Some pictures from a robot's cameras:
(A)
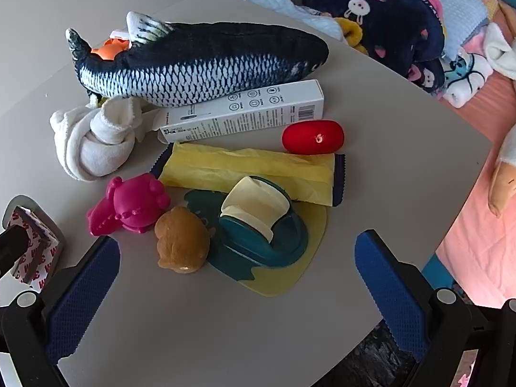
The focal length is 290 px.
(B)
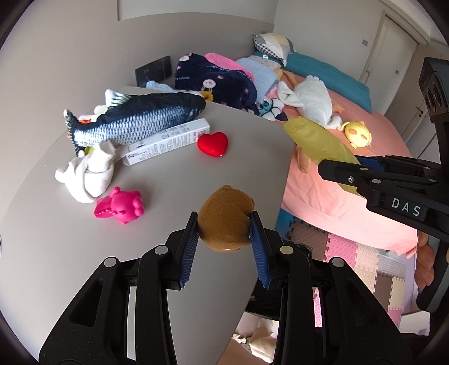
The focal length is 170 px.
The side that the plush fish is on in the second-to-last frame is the left.
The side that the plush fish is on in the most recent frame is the left.
